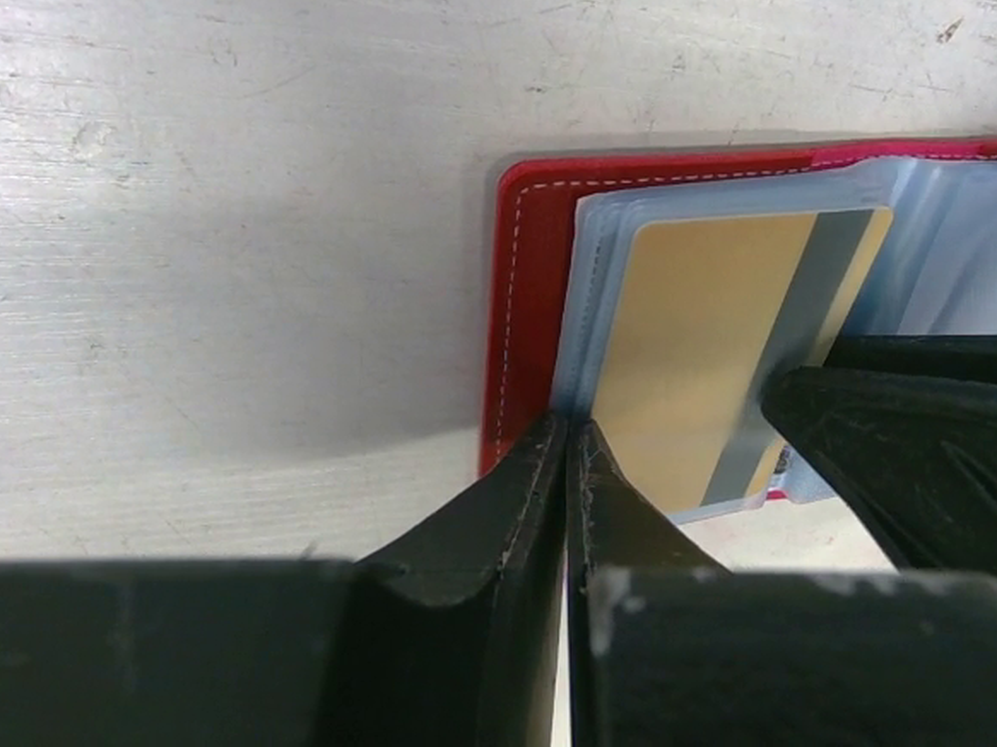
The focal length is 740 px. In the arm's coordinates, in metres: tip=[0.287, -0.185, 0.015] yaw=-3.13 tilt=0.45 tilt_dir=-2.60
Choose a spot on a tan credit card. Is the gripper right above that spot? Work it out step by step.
Tan credit card: pixel (739, 284)
Going straight down, the gripper lands at: (553, 403)
Gap right in the picture: about 0.034 m
Gap up in the picture: about 0.028 m
Picture right, in the arm's axes = (cos(yaw), sin(yaw)) = (cos(-3.13), sin(-3.13)) = (-1.000, -0.012)
Picture up, in the arm's axes = (-sin(yaw), cos(yaw)) = (0.012, -1.000)
Move = gap right * picture right + gap up * picture up = 0.034 * (-1.000, -0.012) + 0.028 * (0.012, -1.000) = (-0.034, -0.028) m
Goal = tip + move = (0.287, -0.185) + (-0.034, -0.028) = (0.253, -0.213) m
Length of the move = sqrt((-0.034)^2 + (-0.028)^2) = 0.044 m
Lined up (within 0.02 m)? 0.044 >= 0.02, so no
